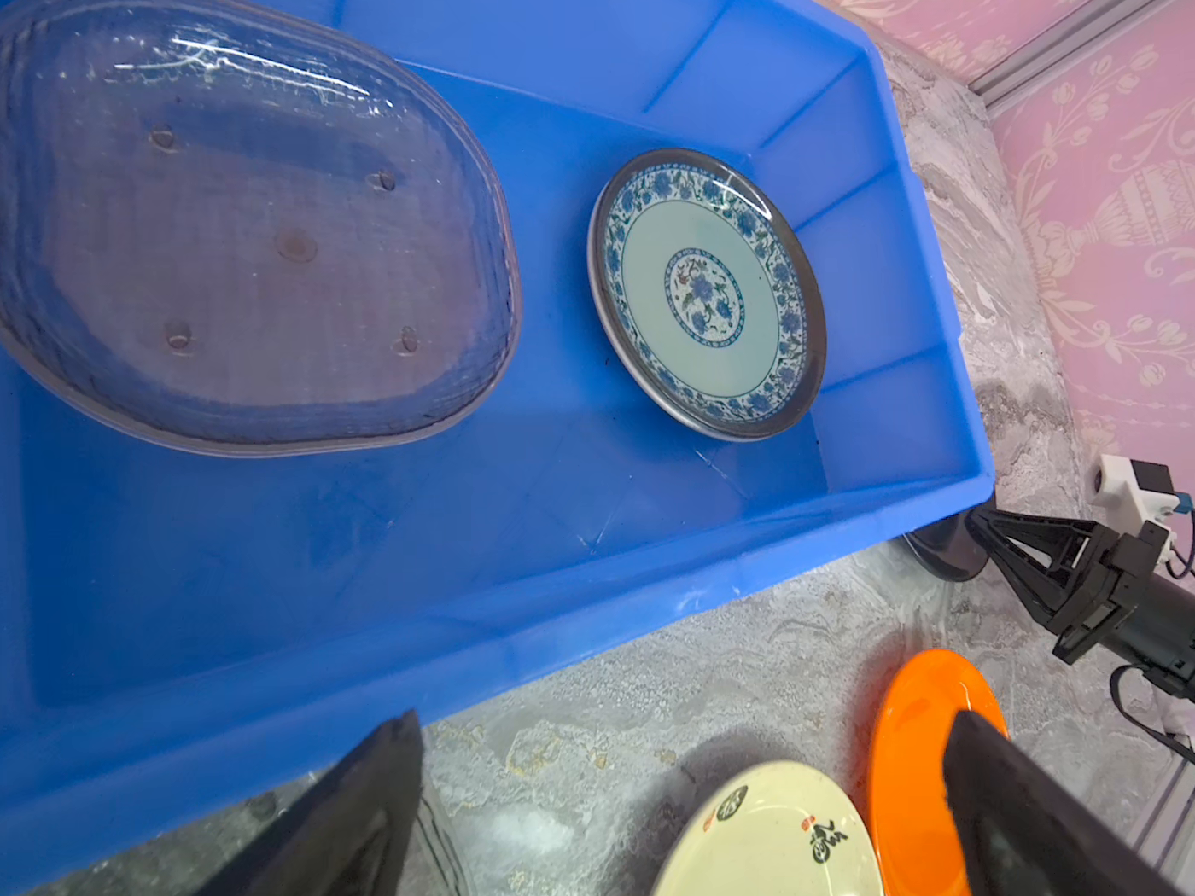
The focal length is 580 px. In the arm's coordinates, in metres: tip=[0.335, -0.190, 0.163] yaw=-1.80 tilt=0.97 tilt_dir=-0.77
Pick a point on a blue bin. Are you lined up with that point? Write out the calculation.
Blue bin: pixel (152, 625)
Going straight down, the gripper lands at: (438, 677)
Gap right in the picture ~ -0.081 m
Gap up in the picture ~ 0.017 m
Picture right, in the arm's axes = (cos(yaw), sin(yaw)) = (cos(-1.80), sin(-1.80)) = (-0.227, -0.974)
Picture up, in the arm's axes = (-sin(yaw), cos(yaw)) = (0.974, -0.227)
Move = gap right * picture right + gap up * picture up = -0.081 * (-0.227, -0.974) + 0.017 * (0.974, -0.227) = (0.035, 0.075) m
Goal = tip + move = (0.335, -0.190) + (0.035, 0.075) = (0.370, -0.115) m
Length of the move = sqrt(0.035**2 + 0.075**2) = 0.083 m
Lined up (within 0.02 m)? 0.083 >= 0.02, so no
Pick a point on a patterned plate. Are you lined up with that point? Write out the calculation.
Patterned plate: pixel (698, 266)
Going straight down, the gripper lands at: (438, 677)
Gap right in the picture ~ 0.107 m
Gap up in the picture ~ 0.189 m
Picture right, in the arm's axes = (cos(yaw), sin(yaw)) = (cos(-1.80), sin(-1.80)) = (-0.227, -0.974)
Picture up, in the arm's axes = (-sin(yaw), cos(yaw)) = (0.974, -0.227)
Move = gap right * picture right + gap up * picture up = 0.107 * (-0.227, -0.974) + 0.189 * (0.974, -0.227) = (0.160, -0.147) m
Goal = tip + move = (0.335, -0.190) + (0.160, -0.147) = (0.495, -0.337) m
Length of the move = sqrt(0.160**2 + (-0.147)**2) = 0.217 m
Lined up (within 0.02 m)? 0.217 >= 0.02, so no
